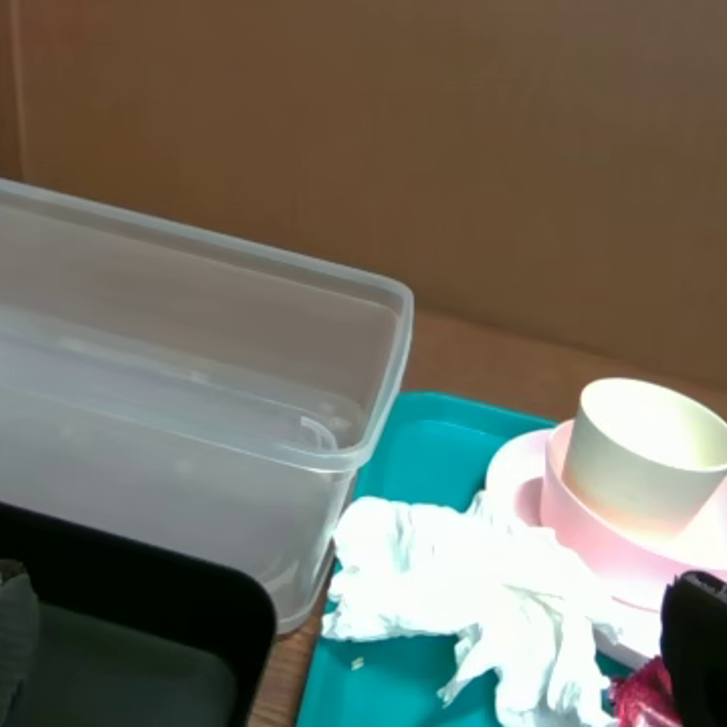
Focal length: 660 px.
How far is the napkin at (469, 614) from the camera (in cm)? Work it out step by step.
True size ≈ 11.2 cm
Endpoints: (329, 594), (592, 633)
Size in the image = √((592 − 329)² + (633 − 594)²) = 266 px
Depth = focal length × true size ÷ size in the image = 660 × 11.2 ÷ 266 = 27.8 cm
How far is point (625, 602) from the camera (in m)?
0.310
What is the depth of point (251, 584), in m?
0.246
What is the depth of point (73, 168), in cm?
64.7
